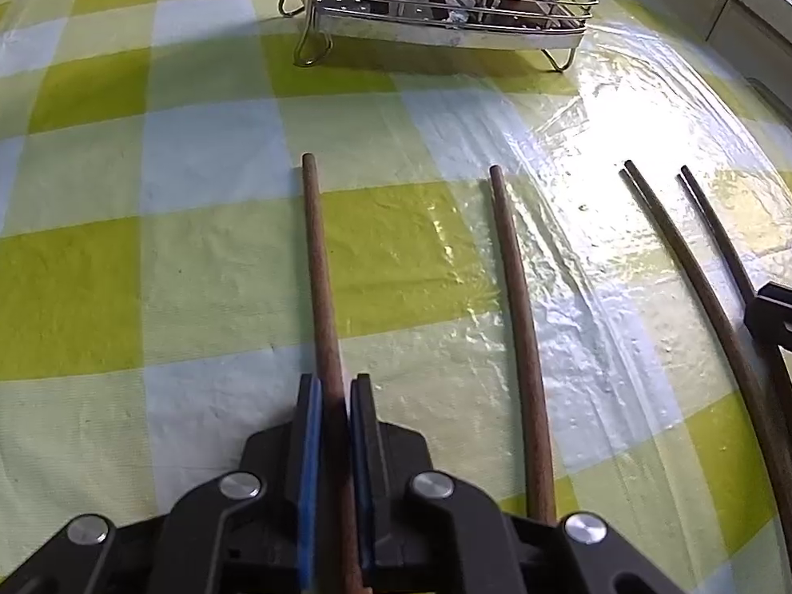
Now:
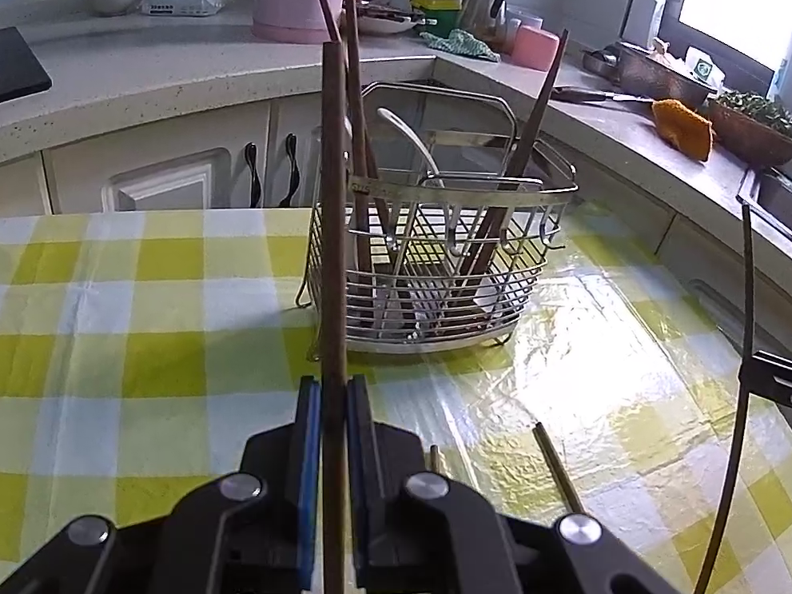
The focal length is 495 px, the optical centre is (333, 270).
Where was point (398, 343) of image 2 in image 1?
[427, 27]
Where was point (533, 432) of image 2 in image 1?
[624, 172]
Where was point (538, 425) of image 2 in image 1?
[628, 164]
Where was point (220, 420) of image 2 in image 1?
[161, 143]
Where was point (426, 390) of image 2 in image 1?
[470, 104]
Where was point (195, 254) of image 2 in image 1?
out of view
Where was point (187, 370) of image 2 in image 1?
[121, 89]
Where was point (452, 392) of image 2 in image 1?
[507, 111]
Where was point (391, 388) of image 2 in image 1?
[418, 99]
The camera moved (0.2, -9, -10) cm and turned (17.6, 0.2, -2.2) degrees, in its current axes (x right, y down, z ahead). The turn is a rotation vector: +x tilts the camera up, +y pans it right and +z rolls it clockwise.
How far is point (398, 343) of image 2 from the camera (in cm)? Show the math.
In image 1: (427, 27)
Lens distortion: too large to triangulate
Estimated depth ~ 32.5 cm
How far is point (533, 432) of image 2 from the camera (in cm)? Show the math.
In image 1: (624, 172)
Lens distortion: too large to triangulate
Estimated depth ~ 31.4 cm
